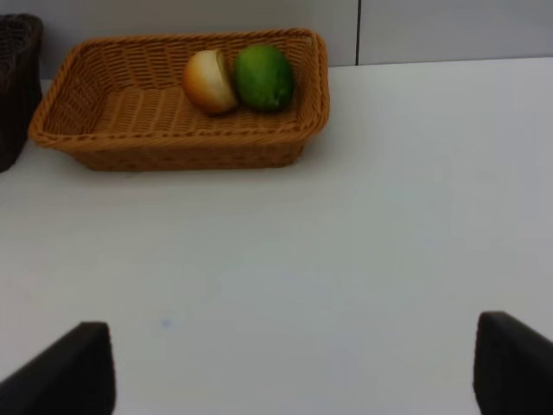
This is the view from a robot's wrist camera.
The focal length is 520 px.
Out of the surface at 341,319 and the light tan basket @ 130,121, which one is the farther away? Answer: light tan basket @ 130,121
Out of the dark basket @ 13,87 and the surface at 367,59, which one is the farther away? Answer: surface at 367,59
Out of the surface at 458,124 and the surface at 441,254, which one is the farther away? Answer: surface at 458,124
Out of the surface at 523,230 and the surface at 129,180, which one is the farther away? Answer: surface at 129,180
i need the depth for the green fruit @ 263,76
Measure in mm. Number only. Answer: 522
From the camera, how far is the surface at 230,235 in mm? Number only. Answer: 457
